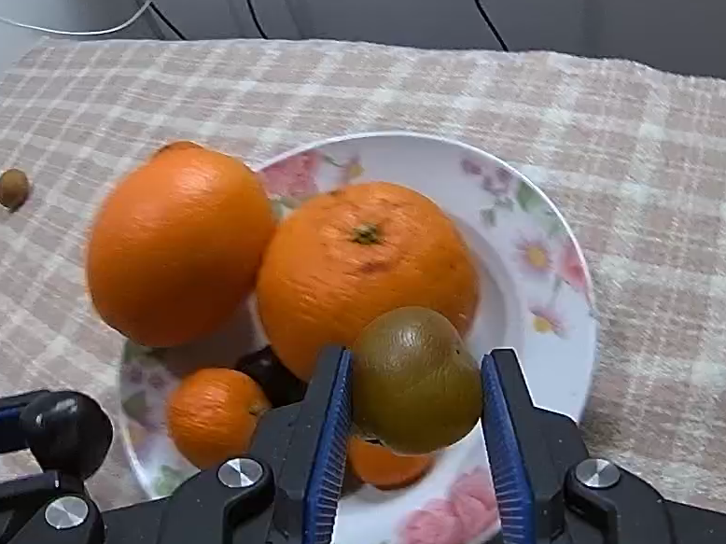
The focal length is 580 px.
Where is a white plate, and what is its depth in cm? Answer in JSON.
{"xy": [393, 537], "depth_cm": 15.1}
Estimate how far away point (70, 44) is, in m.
0.47
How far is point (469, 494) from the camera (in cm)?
15.4
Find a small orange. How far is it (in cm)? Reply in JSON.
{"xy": [216, 406], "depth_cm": 16.5}
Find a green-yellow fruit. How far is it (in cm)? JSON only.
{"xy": [418, 397], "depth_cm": 11.0}
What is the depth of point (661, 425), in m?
0.17
